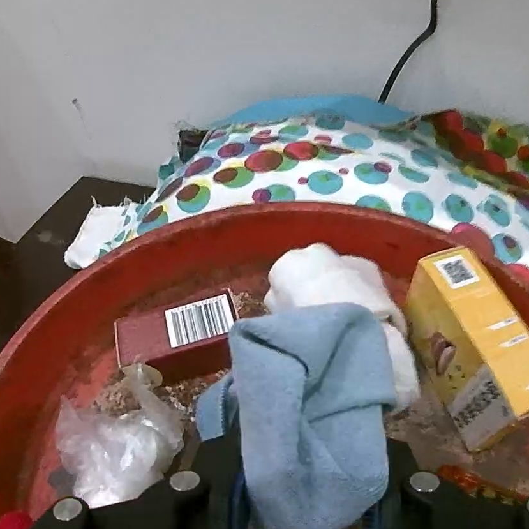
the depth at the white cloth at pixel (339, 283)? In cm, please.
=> 17.5cm.
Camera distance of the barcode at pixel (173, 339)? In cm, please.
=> 17.7cm.
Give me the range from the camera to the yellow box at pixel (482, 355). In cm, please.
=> 14.6cm.
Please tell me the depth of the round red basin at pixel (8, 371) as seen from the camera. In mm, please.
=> 157mm.
